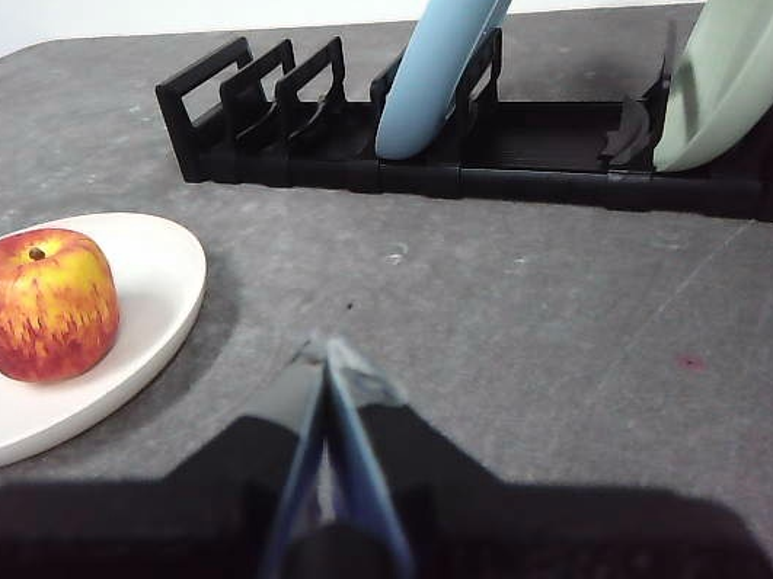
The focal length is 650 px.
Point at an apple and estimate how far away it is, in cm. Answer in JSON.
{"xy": [40, 288], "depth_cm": 30.2}
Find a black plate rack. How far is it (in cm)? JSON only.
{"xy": [524, 150], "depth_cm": 45.4}
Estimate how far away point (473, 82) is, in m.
0.412
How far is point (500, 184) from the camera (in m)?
0.412
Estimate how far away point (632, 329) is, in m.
0.302
